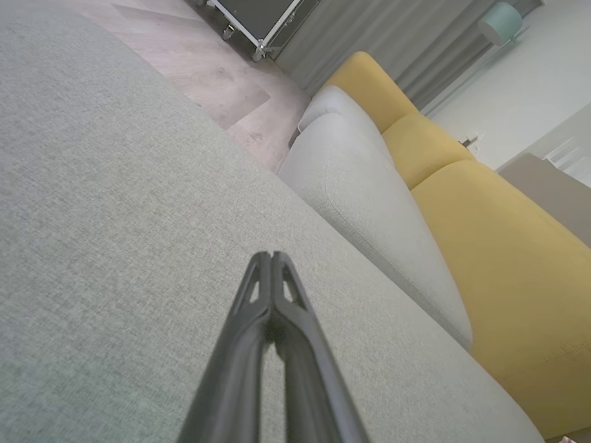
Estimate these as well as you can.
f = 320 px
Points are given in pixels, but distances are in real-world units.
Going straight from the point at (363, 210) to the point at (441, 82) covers 3.294 m.
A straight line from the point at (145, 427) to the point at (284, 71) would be 3.566 m long.
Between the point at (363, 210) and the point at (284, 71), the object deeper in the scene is the point at (284, 71).
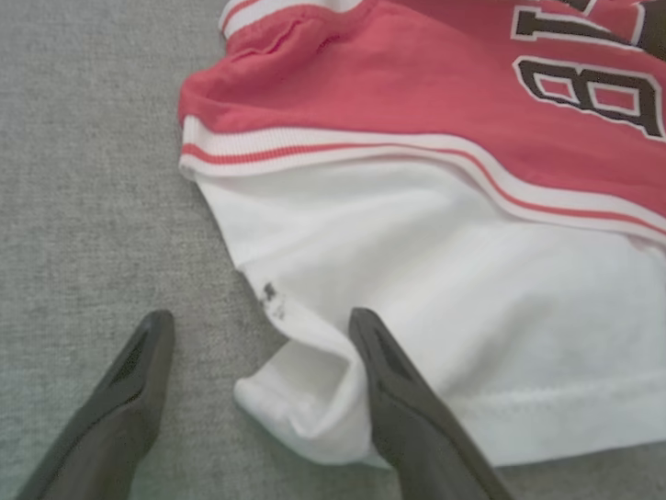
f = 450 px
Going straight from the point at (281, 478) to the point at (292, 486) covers 0.003 m.
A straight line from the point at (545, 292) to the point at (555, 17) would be 0.142 m long.
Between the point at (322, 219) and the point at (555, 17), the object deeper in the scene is the point at (555, 17).
